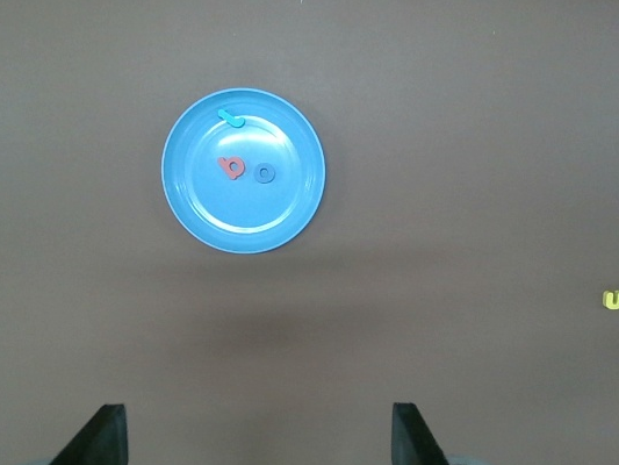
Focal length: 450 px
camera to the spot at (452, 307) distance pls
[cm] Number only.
60.4

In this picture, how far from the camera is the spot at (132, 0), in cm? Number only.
52.6

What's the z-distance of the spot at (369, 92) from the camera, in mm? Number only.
555

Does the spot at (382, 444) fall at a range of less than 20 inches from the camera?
no

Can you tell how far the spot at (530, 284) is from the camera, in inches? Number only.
23.8

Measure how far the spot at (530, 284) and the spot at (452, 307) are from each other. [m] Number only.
0.107

